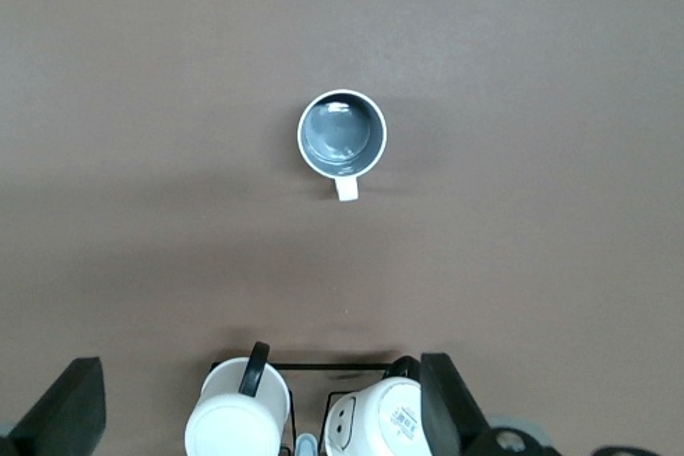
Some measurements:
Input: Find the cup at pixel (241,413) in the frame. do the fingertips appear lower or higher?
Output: Higher.
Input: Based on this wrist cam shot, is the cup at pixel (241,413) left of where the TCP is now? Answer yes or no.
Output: Yes.
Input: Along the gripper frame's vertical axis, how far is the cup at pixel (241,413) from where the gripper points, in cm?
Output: down: 19.0
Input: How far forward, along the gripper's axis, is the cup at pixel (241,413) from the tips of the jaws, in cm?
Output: 28.7
